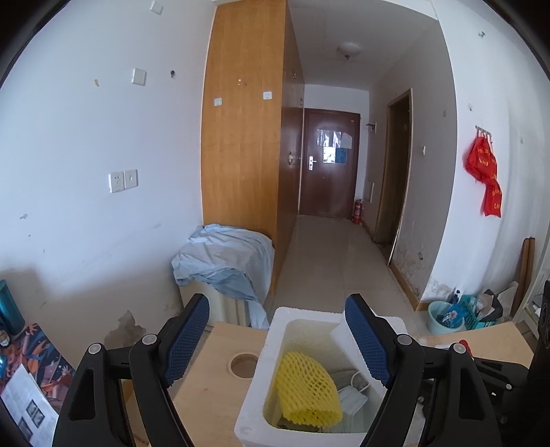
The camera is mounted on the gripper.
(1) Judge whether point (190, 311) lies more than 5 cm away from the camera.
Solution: Yes.
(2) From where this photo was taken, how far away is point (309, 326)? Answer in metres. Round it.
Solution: 0.25 m.
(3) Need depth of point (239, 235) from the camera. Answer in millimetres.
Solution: 1479 mm.
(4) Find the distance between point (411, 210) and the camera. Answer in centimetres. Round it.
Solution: 177 cm.
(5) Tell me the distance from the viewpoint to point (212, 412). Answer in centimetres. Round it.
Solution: 24 cm.
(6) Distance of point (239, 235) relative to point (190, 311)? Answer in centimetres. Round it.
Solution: 140 cm.
